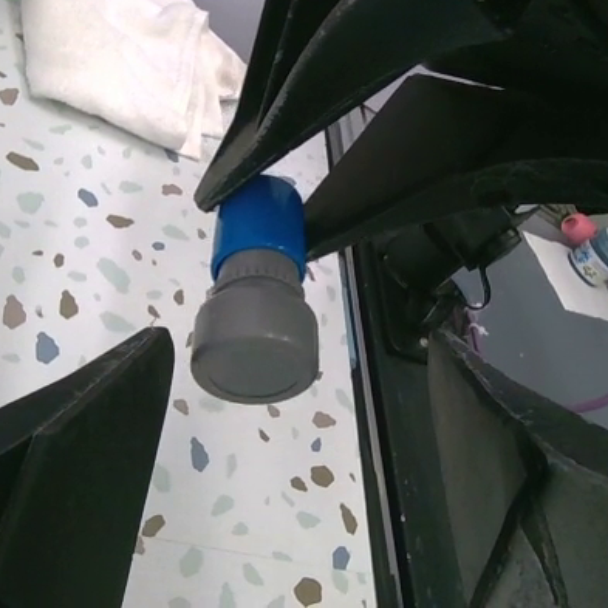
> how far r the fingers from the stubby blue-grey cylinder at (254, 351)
1.1 centimeters
